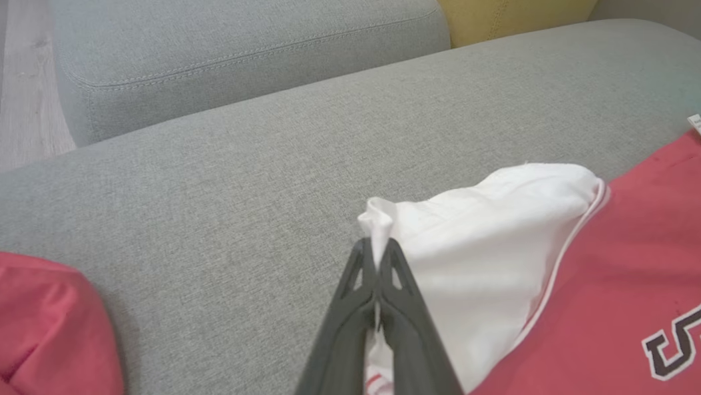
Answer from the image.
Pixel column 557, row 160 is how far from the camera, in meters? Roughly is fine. 0.24 meters
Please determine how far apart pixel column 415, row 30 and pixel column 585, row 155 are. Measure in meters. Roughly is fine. 0.35 meters
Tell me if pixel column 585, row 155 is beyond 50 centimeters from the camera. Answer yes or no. No
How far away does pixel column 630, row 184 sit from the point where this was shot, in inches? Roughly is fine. 8 inches
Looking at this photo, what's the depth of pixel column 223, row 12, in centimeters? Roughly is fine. 43 centimeters
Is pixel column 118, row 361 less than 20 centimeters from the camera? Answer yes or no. Yes
